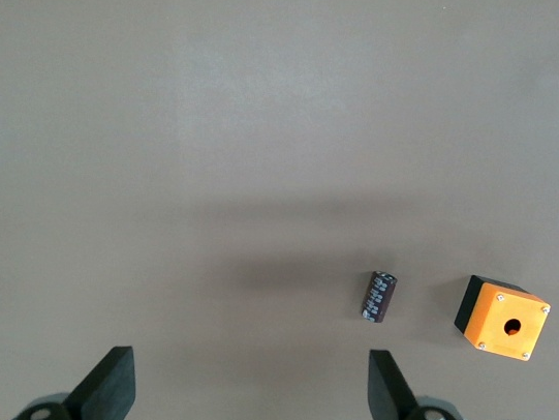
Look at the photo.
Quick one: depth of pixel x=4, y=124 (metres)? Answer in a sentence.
Along the camera's viewing axis, pixel x=4, y=124 is 0.501 metres out.

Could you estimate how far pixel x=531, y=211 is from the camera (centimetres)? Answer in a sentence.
In this image, the depth of pixel x=531, y=211 is roughly 52.1 centimetres.

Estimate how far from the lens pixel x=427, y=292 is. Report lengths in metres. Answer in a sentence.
Measured from the camera, pixel x=427, y=292 is 0.540 metres away.

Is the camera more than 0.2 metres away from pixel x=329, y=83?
yes

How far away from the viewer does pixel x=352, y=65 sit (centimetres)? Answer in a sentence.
The range from the camera to pixel x=352, y=65 is 48.8 centimetres.

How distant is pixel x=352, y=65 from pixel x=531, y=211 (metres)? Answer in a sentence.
Measured in 3D, the distance from pixel x=531, y=211 to pixel x=352, y=65 is 0.302 metres.

